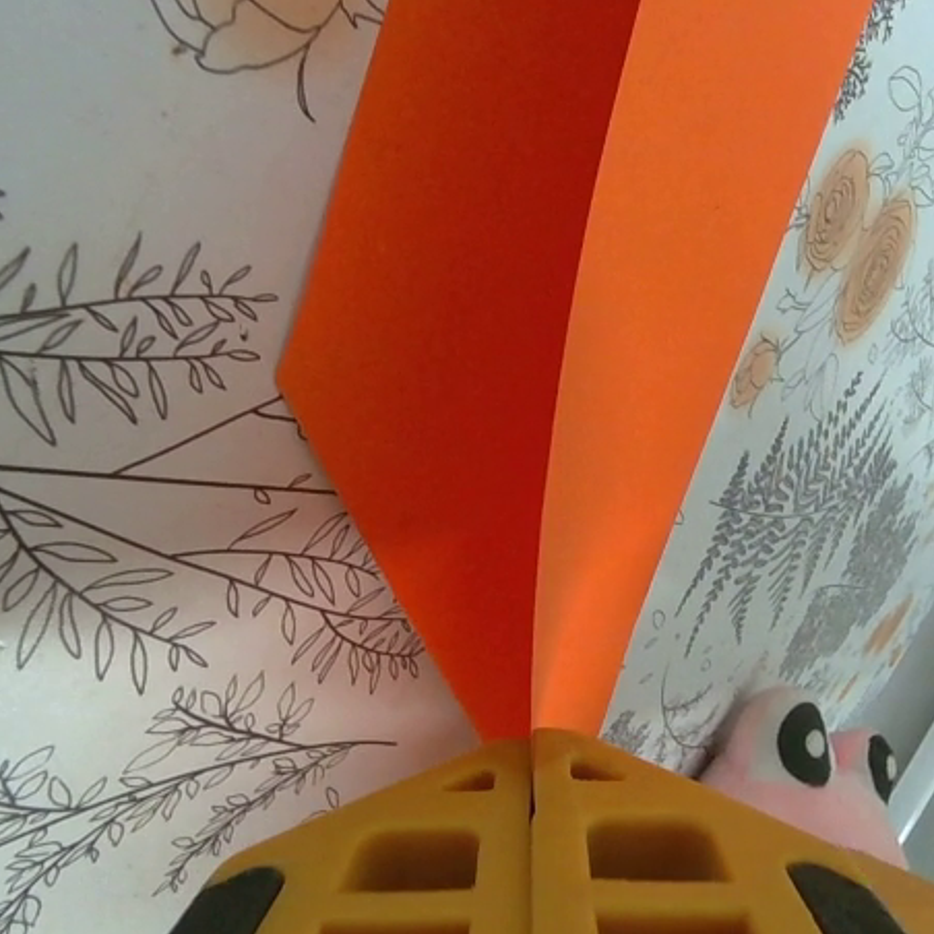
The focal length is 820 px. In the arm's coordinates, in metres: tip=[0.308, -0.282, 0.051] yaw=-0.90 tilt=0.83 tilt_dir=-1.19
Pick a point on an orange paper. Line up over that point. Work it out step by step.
Orange paper: pixel (577, 160)
Where the gripper would land: (325, 600)
Offset right in the picture ≈ 0.020 m
Offset up in the picture ≈ 0.062 m
Picture right, in the arm's axes = (cos(yaw), sin(yaw)) = (cos(-0.90), sin(-0.90)) = (0.622, -0.783)
Picture up, in the arm's axes = (-sin(yaw), cos(yaw)) = (0.783, 0.622)
Move = offset right × picture right + offset up × picture up = 0.020 × (0.622, -0.783) + 0.062 × (0.783, 0.622) = (0.061, 0.023) m
Goal = tip + move = (0.308, -0.282) + (0.061, 0.023) = (0.369, -0.259) m
Distance to move = √(0.061² + 0.023²) = 0.065 m
Lined up before moving (within 0.02 m)? 0.065 ≥ 0.02, so no
